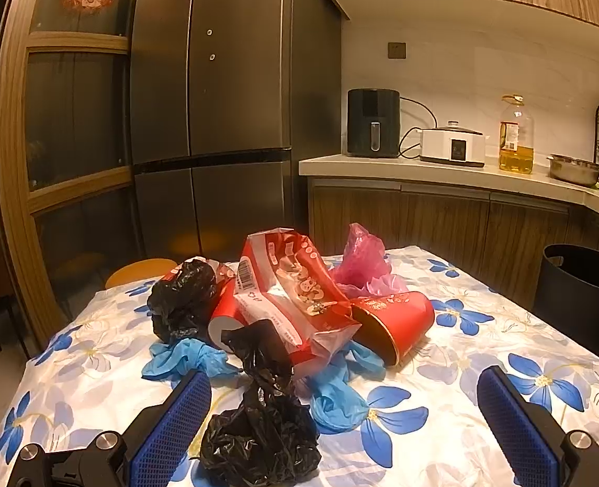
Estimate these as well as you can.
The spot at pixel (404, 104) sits 1.384 metres from the camera.
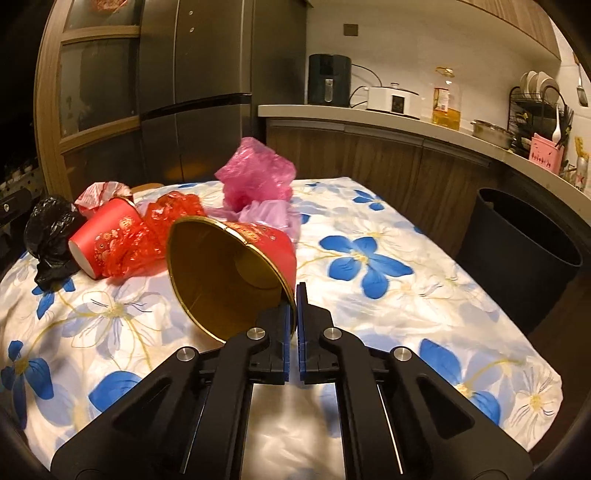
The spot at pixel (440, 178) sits 0.685 metres from the camera.
